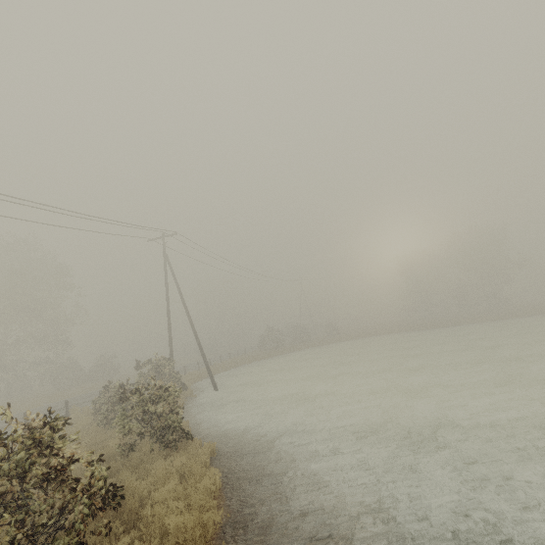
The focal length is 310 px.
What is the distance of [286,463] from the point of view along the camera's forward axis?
8.74m

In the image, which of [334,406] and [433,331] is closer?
[334,406]

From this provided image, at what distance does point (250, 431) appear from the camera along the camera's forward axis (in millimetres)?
12007

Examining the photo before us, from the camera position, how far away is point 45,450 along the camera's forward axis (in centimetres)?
593

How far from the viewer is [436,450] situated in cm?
827

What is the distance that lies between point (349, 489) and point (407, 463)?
74.6 inches

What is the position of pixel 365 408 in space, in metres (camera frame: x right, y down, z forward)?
(3.95, 5.82, 13.05)

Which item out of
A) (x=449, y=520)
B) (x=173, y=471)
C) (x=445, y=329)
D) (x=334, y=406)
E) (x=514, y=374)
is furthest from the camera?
(x=445, y=329)

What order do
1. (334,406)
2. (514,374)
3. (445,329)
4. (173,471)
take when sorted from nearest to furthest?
1. (173,471)
2. (334,406)
3. (514,374)
4. (445,329)

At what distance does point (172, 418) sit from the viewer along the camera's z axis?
10.2 metres

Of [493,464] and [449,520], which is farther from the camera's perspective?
[493,464]

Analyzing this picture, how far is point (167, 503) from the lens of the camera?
251 inches

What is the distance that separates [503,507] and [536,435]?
395cm

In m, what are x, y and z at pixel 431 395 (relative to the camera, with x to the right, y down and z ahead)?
(7.09, 5.52, 13.59)

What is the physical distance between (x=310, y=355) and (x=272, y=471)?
28.2 m

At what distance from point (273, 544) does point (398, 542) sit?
2173 mm

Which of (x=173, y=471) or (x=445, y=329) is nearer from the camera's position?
(x=173, y=471)

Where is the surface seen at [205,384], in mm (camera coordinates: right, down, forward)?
(-5511, 9419, 25790)

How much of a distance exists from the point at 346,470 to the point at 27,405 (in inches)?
1231

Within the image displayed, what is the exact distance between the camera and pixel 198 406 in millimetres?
18045
